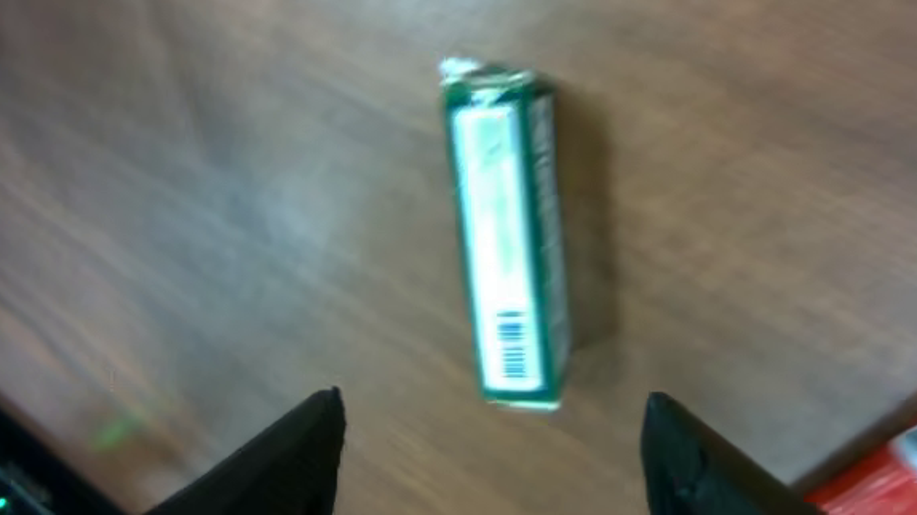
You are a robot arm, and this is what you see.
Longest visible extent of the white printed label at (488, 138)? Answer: 0.086 m
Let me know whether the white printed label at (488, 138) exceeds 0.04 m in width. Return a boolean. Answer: false
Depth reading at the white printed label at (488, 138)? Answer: 0.141 m
